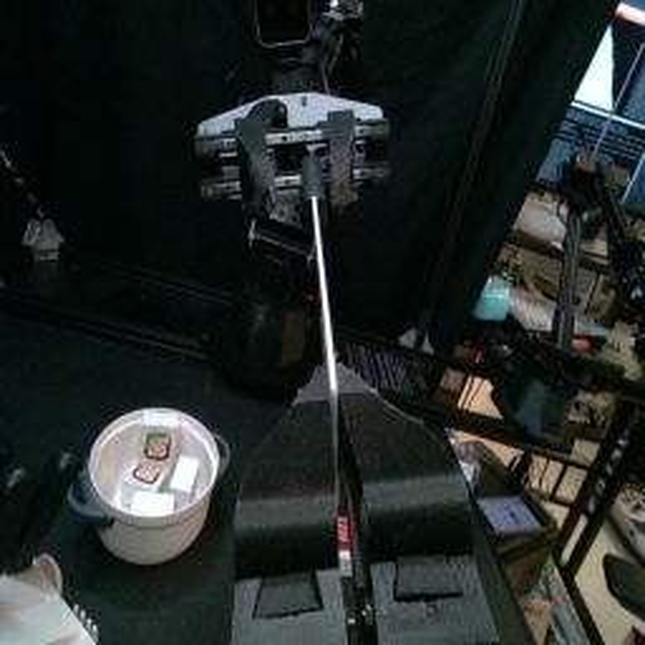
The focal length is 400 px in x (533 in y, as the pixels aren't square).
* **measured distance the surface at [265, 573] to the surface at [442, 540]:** 3.2 cm
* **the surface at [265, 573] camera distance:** 7.0 cm
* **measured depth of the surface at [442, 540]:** 7.1 cm
